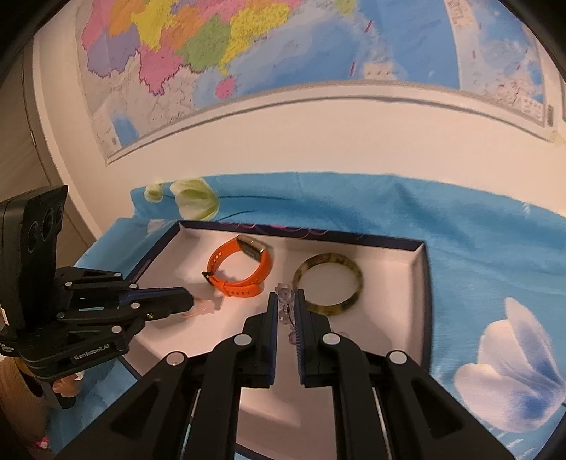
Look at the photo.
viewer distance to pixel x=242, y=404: 12.3 centimetres.
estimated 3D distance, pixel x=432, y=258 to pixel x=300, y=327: 16.9 centimetres.
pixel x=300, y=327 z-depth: 8.6 centimetres.
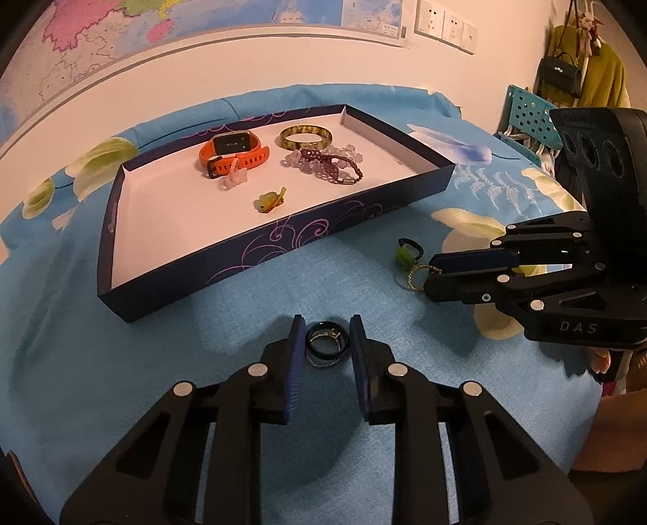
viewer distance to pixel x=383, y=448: 9.0 centimetres.
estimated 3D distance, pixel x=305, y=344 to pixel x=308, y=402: 3.0 centimetres.
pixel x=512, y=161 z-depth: 32.1 centimetres.
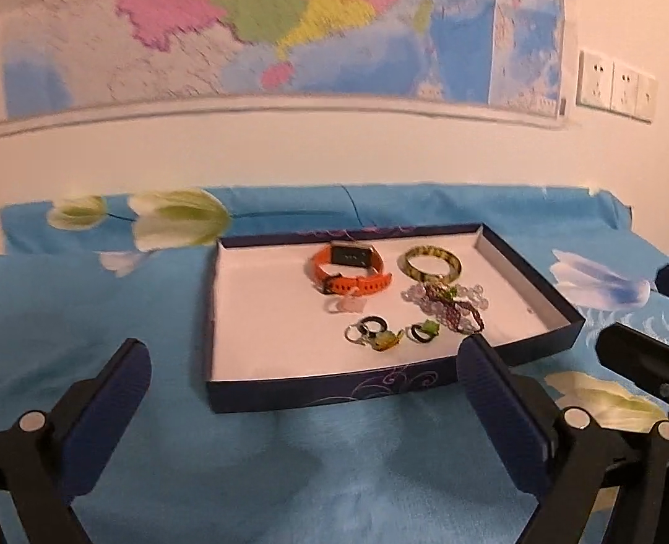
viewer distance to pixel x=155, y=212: 40.9 centimetres.
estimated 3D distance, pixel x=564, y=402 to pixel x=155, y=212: 45.3 centimetres.
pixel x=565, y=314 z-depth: 29.5 centimetres.
